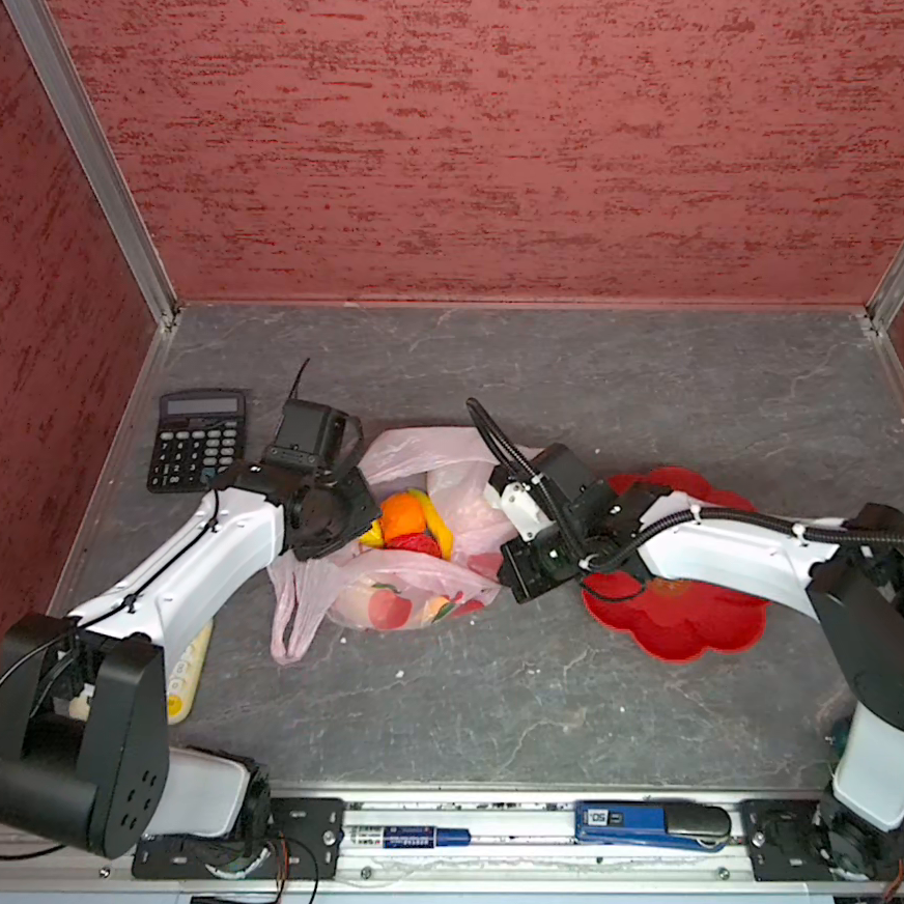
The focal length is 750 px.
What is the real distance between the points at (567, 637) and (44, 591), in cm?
66.3
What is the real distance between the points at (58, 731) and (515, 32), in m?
0.830
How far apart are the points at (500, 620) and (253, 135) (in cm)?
72.0
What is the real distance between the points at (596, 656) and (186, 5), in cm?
91.0
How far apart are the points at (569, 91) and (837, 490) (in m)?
0.644
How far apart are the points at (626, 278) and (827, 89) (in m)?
0.394
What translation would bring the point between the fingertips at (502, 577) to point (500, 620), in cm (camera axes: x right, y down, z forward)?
-0.2, 5.4, 0.8
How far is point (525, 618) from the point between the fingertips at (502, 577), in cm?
6.0
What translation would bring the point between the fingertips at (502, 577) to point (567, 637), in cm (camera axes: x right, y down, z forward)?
7.8, 7.0, -0.2
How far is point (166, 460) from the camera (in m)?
1.023
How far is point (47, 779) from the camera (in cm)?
42.7
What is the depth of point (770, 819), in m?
0.764
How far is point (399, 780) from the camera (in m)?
0.795
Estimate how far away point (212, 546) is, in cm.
54.8
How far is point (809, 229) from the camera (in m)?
1.158
